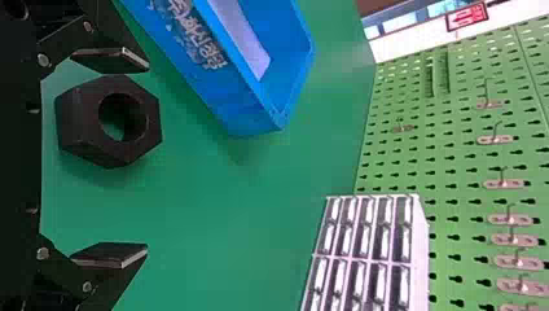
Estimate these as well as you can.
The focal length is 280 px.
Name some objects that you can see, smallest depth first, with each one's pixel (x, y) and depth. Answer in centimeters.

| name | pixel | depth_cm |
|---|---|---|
| black hexagonal nut | [79, 109] | 25.1 |
| blue plastic bin | [202, 44] | 36.2 |
| metal pegboard hook | [521, 285] | 55.0 |
| metal pegboard hook | [517, 253] | 58.5 |
| metal pegboard hook | [512, 230] | 61.4 |
| metal pegboard hook | [495, 139] | 77.6 |
| green pegboard | [461, 126] | 86.4 |
| metal pegboard hook | [487, 103] | 86.9 |
| metal pegboard hook | [400, 127] | 98.7 |
| red sign | [473, 20] | 135.0 |

